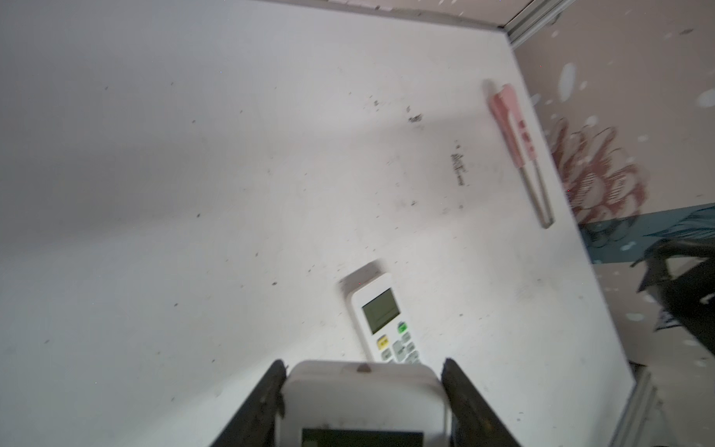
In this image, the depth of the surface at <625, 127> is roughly 47 cm.
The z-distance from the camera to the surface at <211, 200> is 22 cm.
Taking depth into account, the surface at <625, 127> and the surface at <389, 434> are 66 cm apart.
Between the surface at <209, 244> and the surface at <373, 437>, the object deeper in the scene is the surface at <209, 244>.
